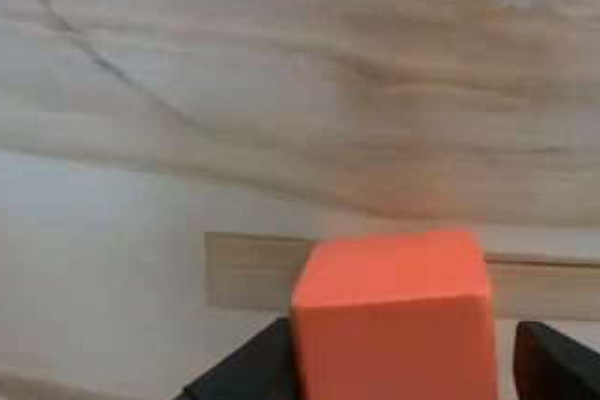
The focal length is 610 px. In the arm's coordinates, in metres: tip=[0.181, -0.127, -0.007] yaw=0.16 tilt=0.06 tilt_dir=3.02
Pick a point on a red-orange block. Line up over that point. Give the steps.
Red-orange block: pixel (393, 320)
Spot straight below the gripper: (426, 350)
Error right in the picture ≈ -0.005 m
Error up in the picture ≈ 0.014 m
Picture right, in the arm's axes = (cos(yaw), sin(yaw)) = (cos(0.16), sin(0.16)) = (0.987, 0.159)
Picture up, in the arm's axes = (-sin(yaw), cos(yaw)) = (-0.159, 0.987)
Move = error right × picture right + error up × picture up = -0.005 × (0.987, 0.159) + 0.014 × (-0.159, 0.987) = (-0.007, 0.013) m
Target = tip + move = (0.181, -0.127) + (-0.007, 0.013) = (0.174, -0.114) m
Distance to move = √((-0.007)² + 0.013²) = 0.015 m
Lined up to begin with (within 0.02 m)? 0.015 < 0.02, so yes
